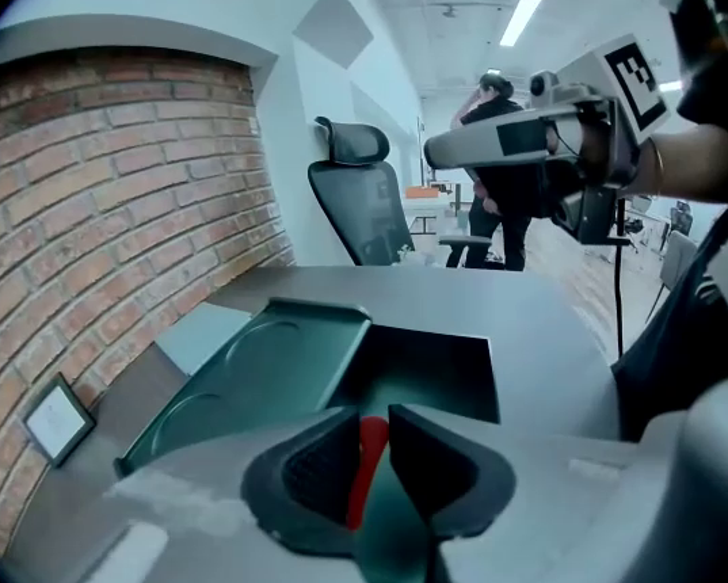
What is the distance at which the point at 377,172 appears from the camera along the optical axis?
736 millimetres

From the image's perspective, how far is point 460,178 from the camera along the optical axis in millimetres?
3980

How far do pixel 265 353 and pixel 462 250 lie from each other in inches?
36.24

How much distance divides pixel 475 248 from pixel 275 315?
36.60 inches

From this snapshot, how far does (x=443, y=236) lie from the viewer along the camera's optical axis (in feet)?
2.908

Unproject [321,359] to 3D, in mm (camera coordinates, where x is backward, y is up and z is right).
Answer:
(-168, -59, -36)

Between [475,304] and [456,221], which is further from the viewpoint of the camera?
[456,221]

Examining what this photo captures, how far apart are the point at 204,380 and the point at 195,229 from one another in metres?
0.455

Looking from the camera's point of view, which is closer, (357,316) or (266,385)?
(266,385)

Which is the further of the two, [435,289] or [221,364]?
[435,289]

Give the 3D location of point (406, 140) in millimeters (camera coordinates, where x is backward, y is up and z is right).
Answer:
(-2350, 2002, 545)

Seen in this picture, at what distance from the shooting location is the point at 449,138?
10.7 centimetres

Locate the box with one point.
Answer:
(430, 370)

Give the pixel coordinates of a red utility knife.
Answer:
(364,458)

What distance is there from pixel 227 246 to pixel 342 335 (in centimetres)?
52.7

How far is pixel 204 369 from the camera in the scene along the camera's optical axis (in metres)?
0.166

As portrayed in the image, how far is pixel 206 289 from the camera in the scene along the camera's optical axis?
0.467 metres

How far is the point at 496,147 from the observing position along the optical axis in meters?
0.096

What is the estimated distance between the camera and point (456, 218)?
351.6 centimetres
